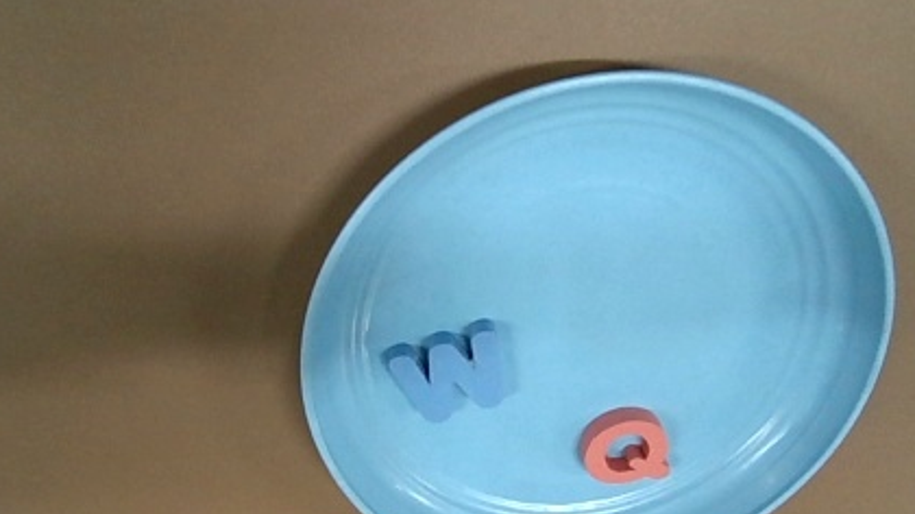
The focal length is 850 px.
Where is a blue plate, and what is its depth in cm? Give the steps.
Pixel: (600, 329)
Edges: (325, 464), (871, 191)
Apparent size = sqrt((871 - 325)^2 + (464 - 191)^2) = 610 px
Physical size: about 19.3 cm
Depth = focal length * physical size / apparent size = 850 * 19.3 / 610 = 26.9 cm
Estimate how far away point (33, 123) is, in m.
0.24
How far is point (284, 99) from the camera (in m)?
0.24
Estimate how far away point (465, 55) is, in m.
0.24
